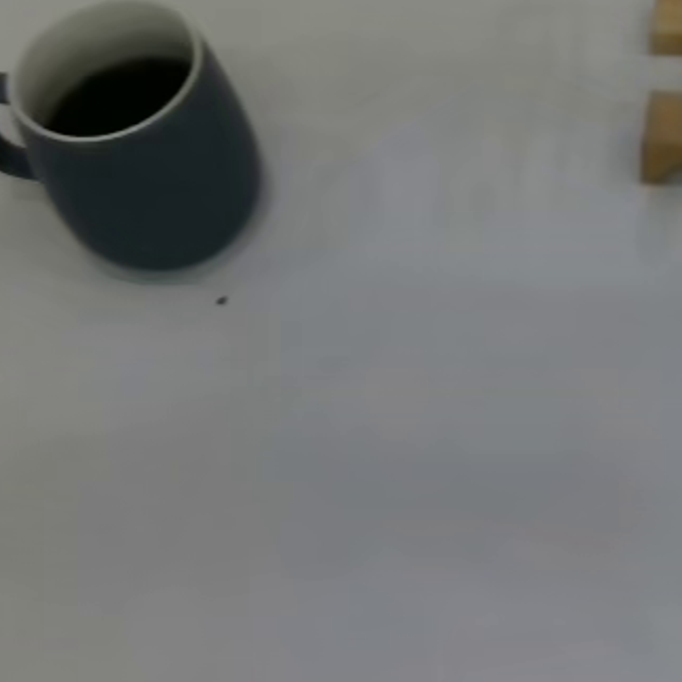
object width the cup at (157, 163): 90 millimetres
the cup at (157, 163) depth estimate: 524 millimetres
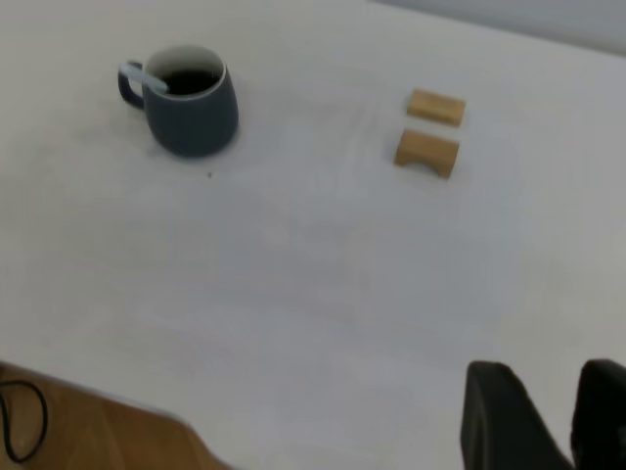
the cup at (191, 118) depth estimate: 576 millimetres
